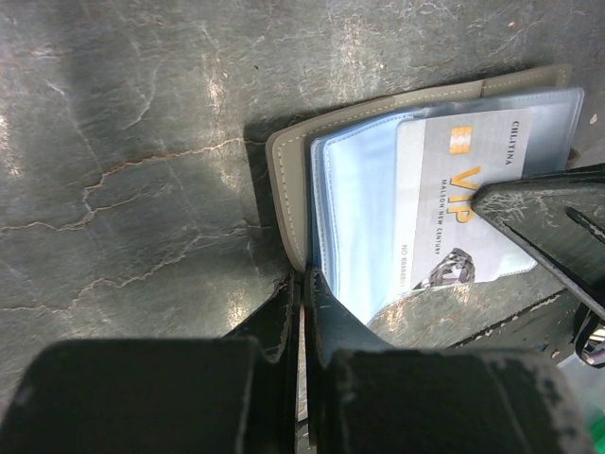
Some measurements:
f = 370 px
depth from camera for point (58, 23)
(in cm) about 8.5 centimeters
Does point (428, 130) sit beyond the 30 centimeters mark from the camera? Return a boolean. false
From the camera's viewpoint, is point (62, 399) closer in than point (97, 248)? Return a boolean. true
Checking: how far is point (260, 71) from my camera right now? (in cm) about 11.3 centimeters
